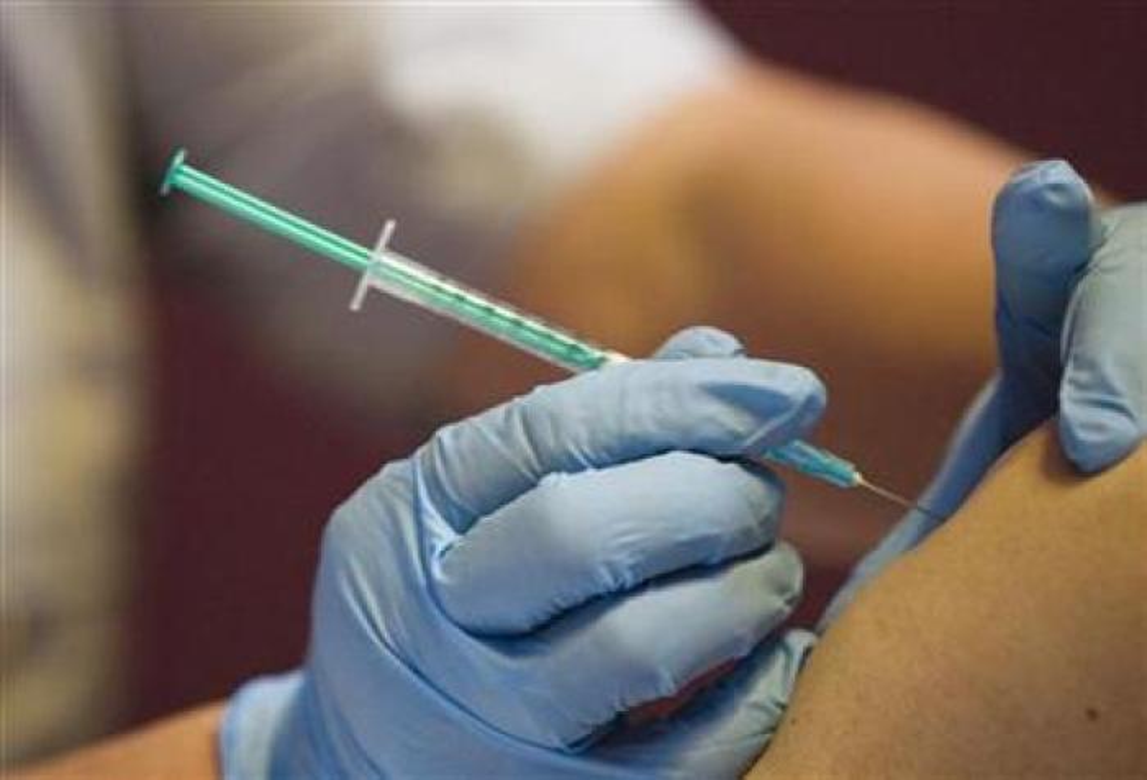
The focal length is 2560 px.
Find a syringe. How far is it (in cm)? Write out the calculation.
Location: (461, 307)
Edges: (166, 176), (926, 510)
Apparent size = √((926 - 166)² + (510 - 176)²) = 830 px
True size ≈ 15.5 cm
Distance = focal length · true size / apparent size = 2560 · 15.5 / 830 = 47.8 cm
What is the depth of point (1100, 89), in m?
0.688
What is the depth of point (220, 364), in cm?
70.6
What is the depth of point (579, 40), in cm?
67.2
